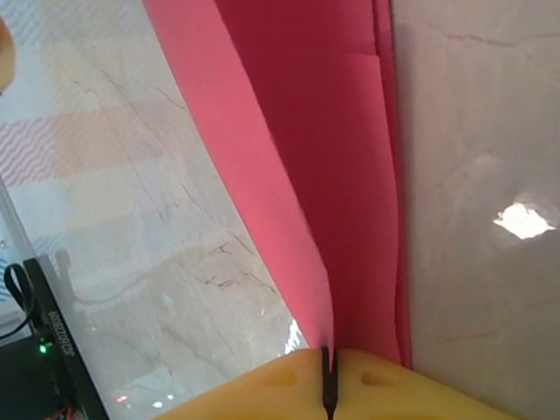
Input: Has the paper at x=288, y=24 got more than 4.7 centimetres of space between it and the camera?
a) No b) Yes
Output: b) Yes
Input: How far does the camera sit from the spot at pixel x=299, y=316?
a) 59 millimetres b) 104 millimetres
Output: b) 104 millimetres
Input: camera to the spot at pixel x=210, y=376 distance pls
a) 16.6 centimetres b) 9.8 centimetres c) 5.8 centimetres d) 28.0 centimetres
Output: a) 16.6 centimetres
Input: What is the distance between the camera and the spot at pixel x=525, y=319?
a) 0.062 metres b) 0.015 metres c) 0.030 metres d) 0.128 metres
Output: a) 0.062 metres
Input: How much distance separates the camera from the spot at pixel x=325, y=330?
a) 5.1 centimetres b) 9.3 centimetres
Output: b) 9.3 centimetres
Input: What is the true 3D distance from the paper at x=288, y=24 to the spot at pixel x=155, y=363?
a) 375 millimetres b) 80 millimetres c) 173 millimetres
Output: c) 173 millimetres
